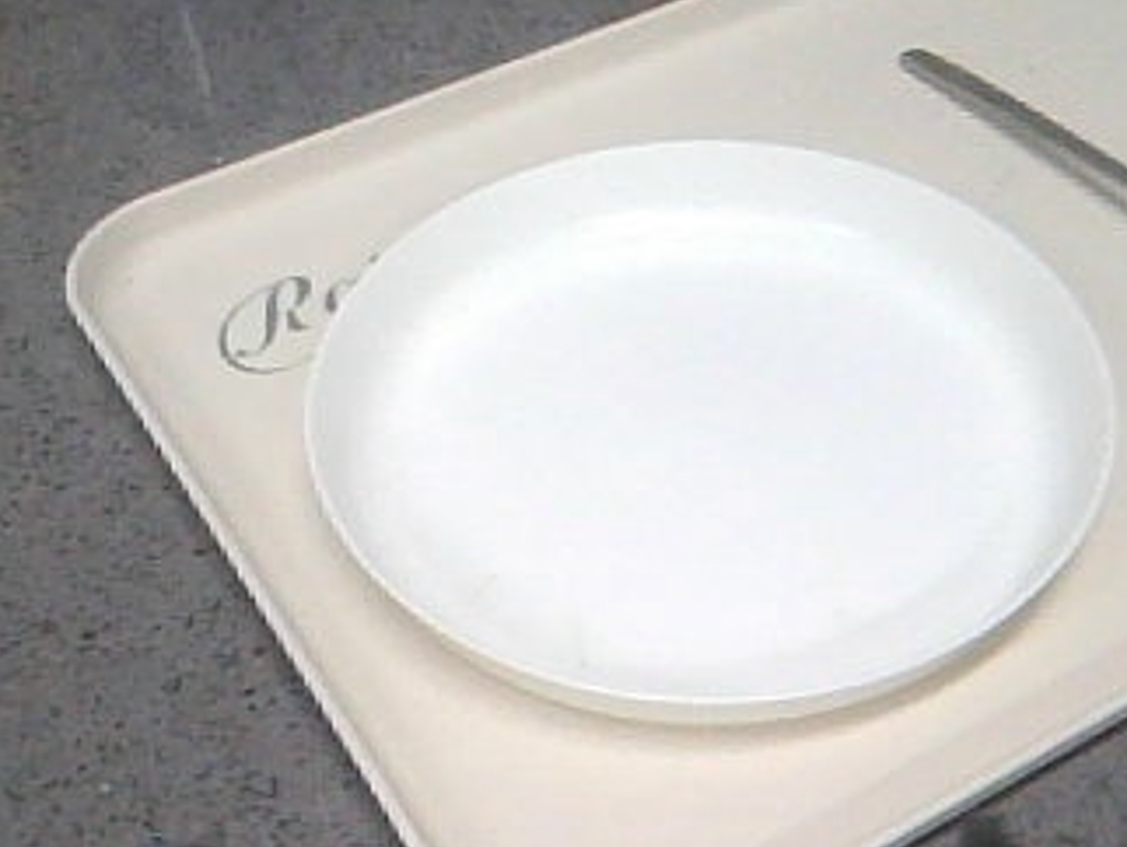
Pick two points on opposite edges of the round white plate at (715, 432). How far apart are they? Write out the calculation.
Real size: about 18.1 cm
Edges: (306, 432), (1111, 432)
Size in pixels = 1111 - 306 = 805 px
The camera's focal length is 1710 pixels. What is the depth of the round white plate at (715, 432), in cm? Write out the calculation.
Depth = focal length * real size / size in pixels = 1710 * 18.1 / 805 = 38.4 cm
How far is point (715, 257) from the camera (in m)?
0.446
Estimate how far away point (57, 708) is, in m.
0.361
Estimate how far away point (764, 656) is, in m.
0.360
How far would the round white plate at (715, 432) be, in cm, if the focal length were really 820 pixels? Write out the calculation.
Depth = focal length * real size / size in pixels = 820 * 18.1 / 805 = 18.4 cm
